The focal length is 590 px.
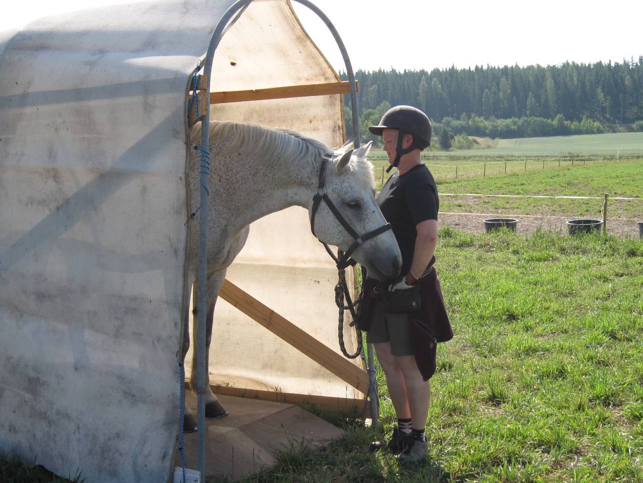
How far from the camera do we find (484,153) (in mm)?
73996

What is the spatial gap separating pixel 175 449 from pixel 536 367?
320 centimetres

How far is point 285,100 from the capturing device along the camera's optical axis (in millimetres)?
4531

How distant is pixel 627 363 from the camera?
4833mm

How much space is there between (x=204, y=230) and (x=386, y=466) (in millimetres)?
1762

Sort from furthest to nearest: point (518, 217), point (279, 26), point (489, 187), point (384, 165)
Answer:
point (384, 165), point (489, 187), point (518, 217), point (279, 26)

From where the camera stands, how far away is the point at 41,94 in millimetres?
3133

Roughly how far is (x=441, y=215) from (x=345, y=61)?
12061mm

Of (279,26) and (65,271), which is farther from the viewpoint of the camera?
(279,26)

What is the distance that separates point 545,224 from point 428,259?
37.4 feet

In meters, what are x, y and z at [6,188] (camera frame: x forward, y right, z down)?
(3.32, -1.71, -0.29)

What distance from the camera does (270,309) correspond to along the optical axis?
13.6 feet

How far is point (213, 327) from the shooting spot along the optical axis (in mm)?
5112

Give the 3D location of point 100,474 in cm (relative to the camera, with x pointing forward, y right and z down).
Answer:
(299, -109, 115)

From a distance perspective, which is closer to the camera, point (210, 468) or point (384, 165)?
point (210, 468)

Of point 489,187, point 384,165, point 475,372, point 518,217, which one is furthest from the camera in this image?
point 384,165

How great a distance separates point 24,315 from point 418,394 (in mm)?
2250

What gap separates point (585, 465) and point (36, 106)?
143 inches

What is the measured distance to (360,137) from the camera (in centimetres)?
408

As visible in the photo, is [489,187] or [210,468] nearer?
[210,468]

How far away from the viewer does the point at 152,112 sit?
285 centimetres

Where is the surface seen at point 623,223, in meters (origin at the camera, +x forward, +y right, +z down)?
(13.03, 6.85, -0.40)

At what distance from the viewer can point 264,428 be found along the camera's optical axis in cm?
400
